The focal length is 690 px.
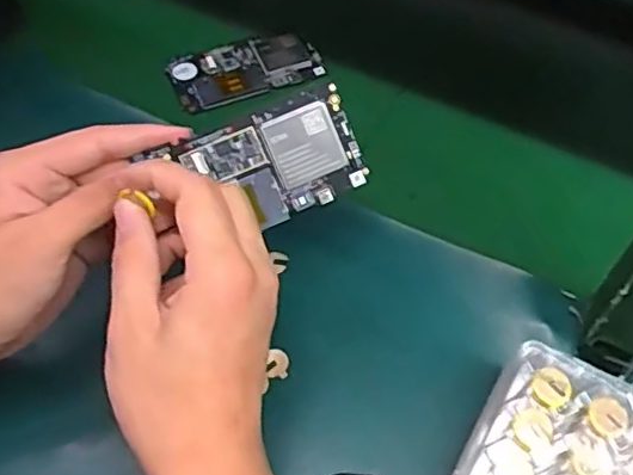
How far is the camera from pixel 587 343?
0.407 meters

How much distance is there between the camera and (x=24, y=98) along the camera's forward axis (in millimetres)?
591

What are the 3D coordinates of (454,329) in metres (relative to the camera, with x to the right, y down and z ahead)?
(0.089, 0.059, 0.440)

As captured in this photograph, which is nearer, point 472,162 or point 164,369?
point 164,369

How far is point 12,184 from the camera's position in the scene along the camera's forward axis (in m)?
0.357

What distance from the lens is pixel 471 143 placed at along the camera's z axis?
0.516 meters

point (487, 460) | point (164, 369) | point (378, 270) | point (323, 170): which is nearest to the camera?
point (164, 369)

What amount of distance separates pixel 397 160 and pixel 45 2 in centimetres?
34.2

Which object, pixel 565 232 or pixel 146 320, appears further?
pixel 565 232

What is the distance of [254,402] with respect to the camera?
326 mm

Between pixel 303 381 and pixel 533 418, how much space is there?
14.8 centimetres

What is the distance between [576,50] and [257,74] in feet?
0.902

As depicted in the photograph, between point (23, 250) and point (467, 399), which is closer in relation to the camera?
point (23, 250)

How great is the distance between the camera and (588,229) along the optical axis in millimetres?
470

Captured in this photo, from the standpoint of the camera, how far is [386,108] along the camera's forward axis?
1.824 ft

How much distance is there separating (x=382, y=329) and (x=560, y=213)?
6.11 inches

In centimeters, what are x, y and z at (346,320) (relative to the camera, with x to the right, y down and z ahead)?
(2.1, 5.4, 45.5)

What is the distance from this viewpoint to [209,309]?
0.308m

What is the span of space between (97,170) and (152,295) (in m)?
0.091

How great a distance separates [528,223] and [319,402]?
19.1cm

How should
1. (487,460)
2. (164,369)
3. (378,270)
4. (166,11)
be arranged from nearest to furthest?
(164,369) < (487,460) < (378,270) < (166,11)

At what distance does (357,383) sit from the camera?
0.435 metres

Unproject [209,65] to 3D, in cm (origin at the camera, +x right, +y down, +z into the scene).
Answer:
(-9.0, -14.6, 58.4)
